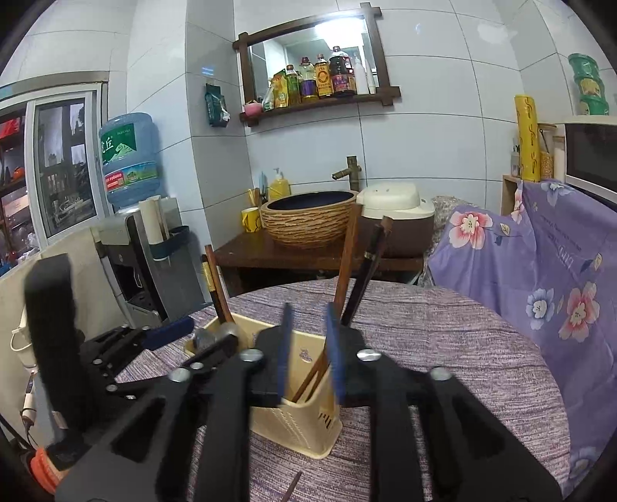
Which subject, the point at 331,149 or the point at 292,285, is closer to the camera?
the point at 292,285

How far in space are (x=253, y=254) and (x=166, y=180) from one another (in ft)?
1.770

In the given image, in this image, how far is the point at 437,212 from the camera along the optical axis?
0.759 m

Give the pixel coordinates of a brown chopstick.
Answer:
[347, 263]

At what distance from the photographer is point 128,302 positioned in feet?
2.864

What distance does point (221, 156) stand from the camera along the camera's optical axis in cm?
95.3

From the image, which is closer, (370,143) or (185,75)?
(185,75)

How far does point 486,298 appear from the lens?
52.2 centimetres

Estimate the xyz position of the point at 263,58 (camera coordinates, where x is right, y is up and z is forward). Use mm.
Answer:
(-237, 994, 925)

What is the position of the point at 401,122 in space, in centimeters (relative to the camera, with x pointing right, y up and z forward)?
(40.4, 55.2, 88.1)

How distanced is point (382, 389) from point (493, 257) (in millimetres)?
652

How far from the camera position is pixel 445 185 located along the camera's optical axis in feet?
3.029

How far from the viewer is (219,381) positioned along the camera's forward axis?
0.232 feet

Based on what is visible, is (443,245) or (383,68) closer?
(443,245)

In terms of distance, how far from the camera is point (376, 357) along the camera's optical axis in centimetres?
8.4

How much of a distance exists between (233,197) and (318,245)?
0.523 metres

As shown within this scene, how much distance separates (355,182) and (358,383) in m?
0.975

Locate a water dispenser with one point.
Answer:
(127,162)

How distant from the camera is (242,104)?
1041mm

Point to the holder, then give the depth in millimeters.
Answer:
(305, 425), 150 millimeters
